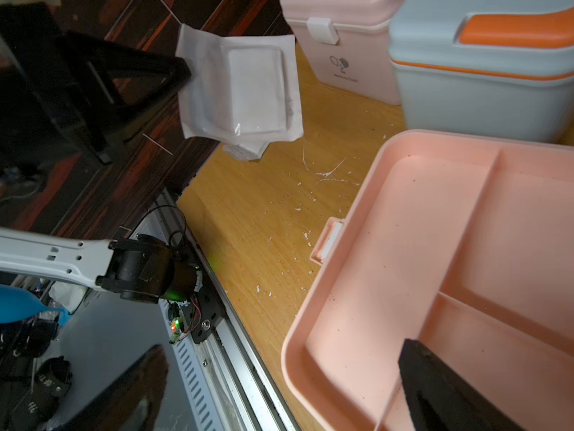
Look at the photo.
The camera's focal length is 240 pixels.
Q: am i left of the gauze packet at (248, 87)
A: No
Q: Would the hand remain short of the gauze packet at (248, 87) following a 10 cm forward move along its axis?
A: Yes
